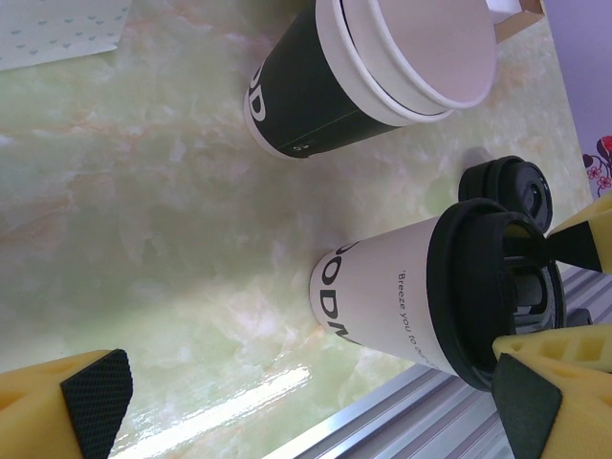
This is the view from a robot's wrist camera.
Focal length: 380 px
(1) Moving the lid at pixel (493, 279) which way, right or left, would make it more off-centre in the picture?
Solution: Right
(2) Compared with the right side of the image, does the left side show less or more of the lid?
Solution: Less
